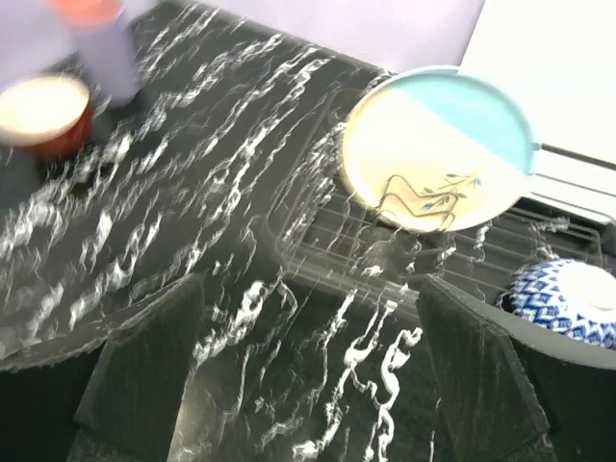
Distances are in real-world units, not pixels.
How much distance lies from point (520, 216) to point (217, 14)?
2.296 feet

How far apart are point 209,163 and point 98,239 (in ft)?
0.584

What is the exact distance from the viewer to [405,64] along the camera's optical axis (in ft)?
2.255

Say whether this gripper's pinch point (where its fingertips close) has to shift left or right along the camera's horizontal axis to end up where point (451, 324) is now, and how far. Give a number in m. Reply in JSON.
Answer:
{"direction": "right", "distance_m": 0.044}

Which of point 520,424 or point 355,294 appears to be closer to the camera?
point 520,424

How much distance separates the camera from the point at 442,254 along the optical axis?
1.587 feet

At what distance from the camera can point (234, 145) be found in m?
0.565

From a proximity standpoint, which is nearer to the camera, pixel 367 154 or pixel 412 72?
pixel 412 72

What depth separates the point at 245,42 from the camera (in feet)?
2.379

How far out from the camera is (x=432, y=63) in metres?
0.662

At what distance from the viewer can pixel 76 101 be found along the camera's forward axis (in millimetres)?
507

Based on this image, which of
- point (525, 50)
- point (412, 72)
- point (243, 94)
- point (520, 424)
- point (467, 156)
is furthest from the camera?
point (243, 94)

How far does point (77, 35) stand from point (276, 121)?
295mm

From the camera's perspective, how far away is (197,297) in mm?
145

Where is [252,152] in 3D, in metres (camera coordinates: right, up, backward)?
(-0.088, 0.123, -0.560)

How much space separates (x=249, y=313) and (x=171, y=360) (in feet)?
1.010

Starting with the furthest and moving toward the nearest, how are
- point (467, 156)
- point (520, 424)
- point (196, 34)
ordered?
1. point (196, 34)
2. point (467, 156)
3. point (520, 424)

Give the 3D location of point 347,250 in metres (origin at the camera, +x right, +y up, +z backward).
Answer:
(0.045, -0.020, -0.476)

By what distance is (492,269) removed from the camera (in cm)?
47.7

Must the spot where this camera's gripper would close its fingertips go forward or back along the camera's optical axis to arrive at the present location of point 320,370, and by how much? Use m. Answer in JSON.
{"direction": "forward", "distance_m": 0.242}

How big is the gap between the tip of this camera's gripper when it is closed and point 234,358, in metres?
0.277

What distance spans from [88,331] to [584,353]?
10.9cm

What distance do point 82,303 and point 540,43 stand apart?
25.19 inches

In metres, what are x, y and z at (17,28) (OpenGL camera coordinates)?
(-0.461, 0.324, -0.586)

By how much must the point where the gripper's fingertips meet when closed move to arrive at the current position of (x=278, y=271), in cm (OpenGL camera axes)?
(-3.8, -2.5, -30.2)

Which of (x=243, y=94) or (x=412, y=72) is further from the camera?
(x=243, y=94)

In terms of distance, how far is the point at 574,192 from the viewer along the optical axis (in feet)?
1.661
